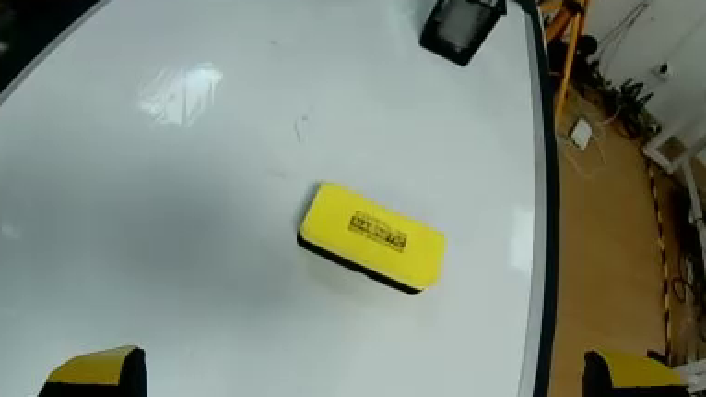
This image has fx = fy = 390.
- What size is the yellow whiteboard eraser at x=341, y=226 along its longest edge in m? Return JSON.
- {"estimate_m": 0.110}
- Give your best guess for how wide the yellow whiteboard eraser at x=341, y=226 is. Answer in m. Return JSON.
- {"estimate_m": 0.052}
